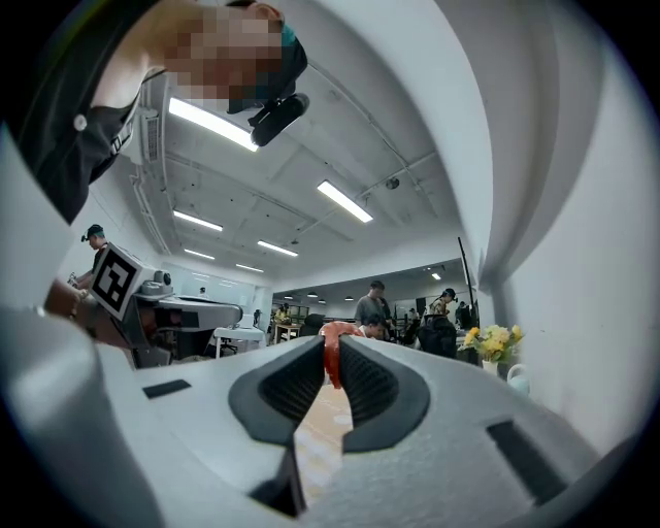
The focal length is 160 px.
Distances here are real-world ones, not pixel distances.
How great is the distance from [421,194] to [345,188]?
1408 millimetres

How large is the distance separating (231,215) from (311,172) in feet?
9.626

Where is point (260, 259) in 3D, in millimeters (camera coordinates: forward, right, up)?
(6188, -2978, 47)

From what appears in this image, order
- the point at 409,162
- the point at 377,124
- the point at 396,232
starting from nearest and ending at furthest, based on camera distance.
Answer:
the point at 377,124 → the point at 409,162 → the point at 396,232

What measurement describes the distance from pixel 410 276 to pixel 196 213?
749.9 cm

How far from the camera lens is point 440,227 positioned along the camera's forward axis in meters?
2.795

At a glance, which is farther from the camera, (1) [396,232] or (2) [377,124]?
(1) [396,232]

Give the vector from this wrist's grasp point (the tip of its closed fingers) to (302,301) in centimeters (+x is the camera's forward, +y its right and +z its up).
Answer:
(635.5, -122.1, -170.9)

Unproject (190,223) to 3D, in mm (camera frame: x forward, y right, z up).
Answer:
(4212, -4876, 1287)

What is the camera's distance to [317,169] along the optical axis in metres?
2.431

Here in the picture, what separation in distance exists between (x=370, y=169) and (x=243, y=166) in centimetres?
220.2

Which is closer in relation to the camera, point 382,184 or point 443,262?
point 382,184

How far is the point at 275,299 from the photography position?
590.3cm

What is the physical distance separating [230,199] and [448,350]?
491.8cm

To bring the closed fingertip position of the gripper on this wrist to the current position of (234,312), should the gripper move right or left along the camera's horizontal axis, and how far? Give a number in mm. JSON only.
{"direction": "left", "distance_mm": 123}

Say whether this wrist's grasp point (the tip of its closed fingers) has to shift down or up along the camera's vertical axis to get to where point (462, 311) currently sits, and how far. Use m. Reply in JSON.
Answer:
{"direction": "down", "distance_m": 1.241}

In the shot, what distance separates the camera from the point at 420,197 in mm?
2581

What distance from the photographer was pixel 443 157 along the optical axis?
1165mm

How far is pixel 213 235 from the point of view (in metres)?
5.082

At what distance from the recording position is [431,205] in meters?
2.559

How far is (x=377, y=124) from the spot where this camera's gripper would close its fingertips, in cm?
214.9

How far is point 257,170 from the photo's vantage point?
243.5 centimetres

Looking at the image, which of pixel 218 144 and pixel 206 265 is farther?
pixel 206 265

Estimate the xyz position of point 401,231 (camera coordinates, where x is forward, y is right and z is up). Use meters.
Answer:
(3.485, 1.671, 0.690)

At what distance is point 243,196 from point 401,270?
403.0cm

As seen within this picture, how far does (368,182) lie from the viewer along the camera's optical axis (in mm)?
2458

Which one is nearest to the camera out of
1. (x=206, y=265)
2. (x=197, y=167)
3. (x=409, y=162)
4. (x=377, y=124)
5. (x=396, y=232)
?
(x=377, y=124)
